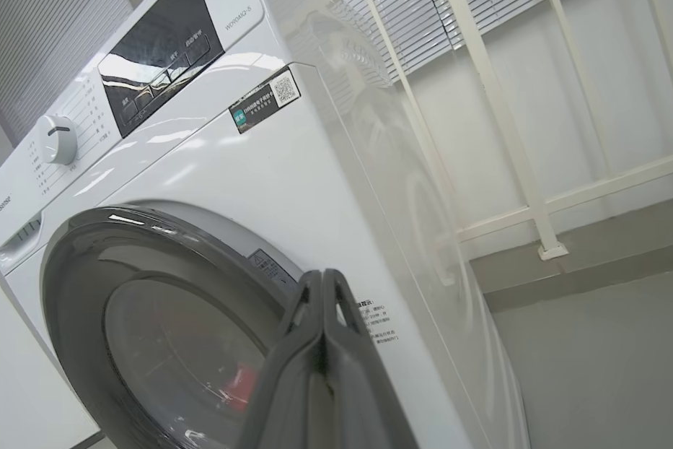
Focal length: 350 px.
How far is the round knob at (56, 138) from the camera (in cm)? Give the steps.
Physical size ≈ 5.1 cm
Endpoints: (56, 115), (56, 164)
Apparent size = 164 - 115 = 49 px
Distance = focal length × physical size / apparent size = 350 × 5.1 / 49 = 36.4 cm
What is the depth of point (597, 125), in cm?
95.3
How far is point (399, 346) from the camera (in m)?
0.269
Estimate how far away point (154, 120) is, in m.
0.321
